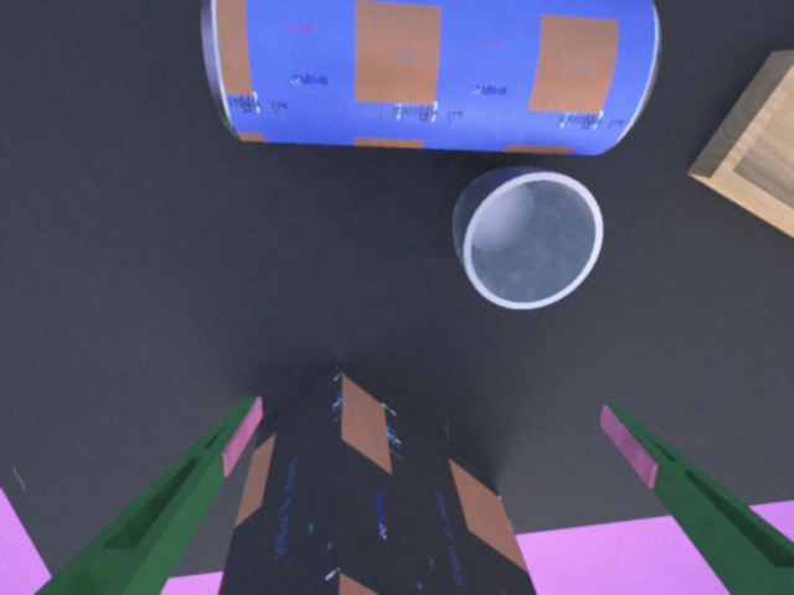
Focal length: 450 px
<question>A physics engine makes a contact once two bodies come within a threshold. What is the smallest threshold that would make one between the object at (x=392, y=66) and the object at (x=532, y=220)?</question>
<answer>0.5 centimetres.</answer>
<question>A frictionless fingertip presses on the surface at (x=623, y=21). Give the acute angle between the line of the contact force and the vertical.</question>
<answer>30°.</answer>
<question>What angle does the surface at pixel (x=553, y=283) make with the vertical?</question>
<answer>1°.</answer>
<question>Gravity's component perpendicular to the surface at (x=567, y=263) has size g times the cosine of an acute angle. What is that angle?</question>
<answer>88°.</answer>
